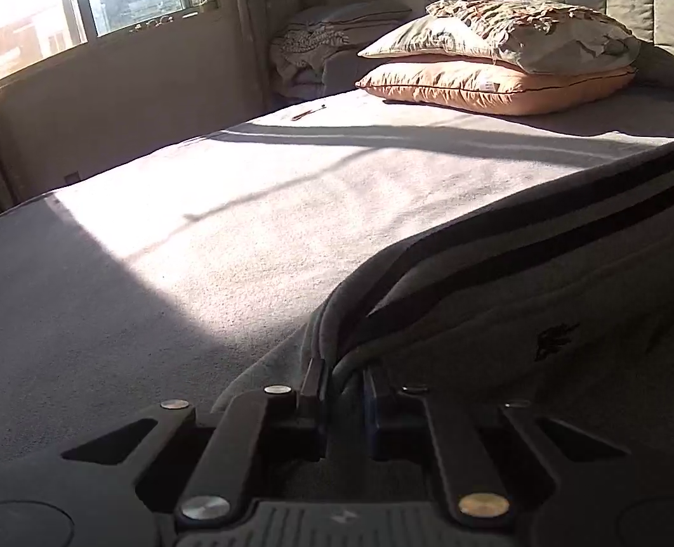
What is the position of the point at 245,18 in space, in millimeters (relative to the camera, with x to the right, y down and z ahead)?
(-464, -1271, 2085)

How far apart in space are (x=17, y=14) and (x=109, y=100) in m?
0.78

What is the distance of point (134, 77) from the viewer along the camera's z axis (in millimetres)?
2079

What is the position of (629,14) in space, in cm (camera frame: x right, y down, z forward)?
(68.8, -60.3, 82.6)

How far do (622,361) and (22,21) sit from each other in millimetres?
2756

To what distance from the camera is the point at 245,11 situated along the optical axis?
207.2cm

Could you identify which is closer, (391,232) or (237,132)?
(391,232)

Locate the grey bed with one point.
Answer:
(223, 231)

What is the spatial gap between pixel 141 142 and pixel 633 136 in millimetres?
2192

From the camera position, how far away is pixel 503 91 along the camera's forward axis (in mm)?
784

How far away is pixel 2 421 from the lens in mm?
363

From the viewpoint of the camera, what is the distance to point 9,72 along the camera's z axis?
6.059 feet

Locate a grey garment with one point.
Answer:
(636, 269)

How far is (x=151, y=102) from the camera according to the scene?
2.15 metres

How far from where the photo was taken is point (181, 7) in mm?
2190

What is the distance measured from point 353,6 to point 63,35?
1524 mm

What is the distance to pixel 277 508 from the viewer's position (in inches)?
2.46

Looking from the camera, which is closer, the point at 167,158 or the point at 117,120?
the point at 167,158

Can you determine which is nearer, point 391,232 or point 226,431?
point 226,431
